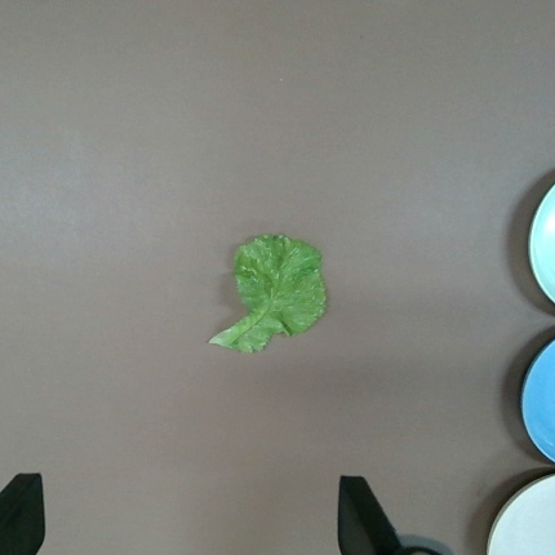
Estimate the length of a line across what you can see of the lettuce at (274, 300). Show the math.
Physical size ≈ 14.5 cm
Opposite edges: (259, 350), (293, 239)
Size in pixels = √((293 − 259)² + (350 − 239)²) = 116 px
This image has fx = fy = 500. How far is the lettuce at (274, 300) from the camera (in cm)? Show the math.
Depth = focal length × physical size / size in pixels = 500 × 14.5 / 116 = 62.5 cm
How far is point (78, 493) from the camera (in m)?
0.66
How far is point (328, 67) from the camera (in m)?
0.59
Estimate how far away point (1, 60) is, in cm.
58.5
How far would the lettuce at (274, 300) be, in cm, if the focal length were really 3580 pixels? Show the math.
Depth = focal length × physical size / size in pixels = 3580 × 14.5 / 116 = 447.5 cm
